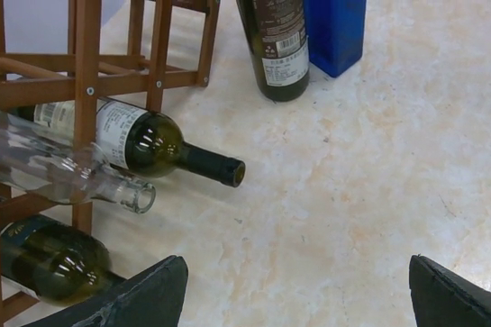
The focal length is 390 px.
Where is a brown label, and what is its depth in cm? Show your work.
Position in the image: (290, 36)
Endpoints: (259, 29), (303, 25)
Size in the image = sqrt((303 - 259)**2 + (29 - 25)**2) = 44 px
True size ~ 5.1 cm
Distance from the camera = focal length * true size / size in the image = 390 * 5.1 / 44 = 45.2 cm
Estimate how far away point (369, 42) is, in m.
0.571
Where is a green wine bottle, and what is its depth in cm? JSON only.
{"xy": [139, 135], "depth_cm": 40.7}
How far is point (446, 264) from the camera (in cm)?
42.8
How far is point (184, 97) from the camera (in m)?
0.561
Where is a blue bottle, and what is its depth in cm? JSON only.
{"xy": [338, 22], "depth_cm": 47.8}
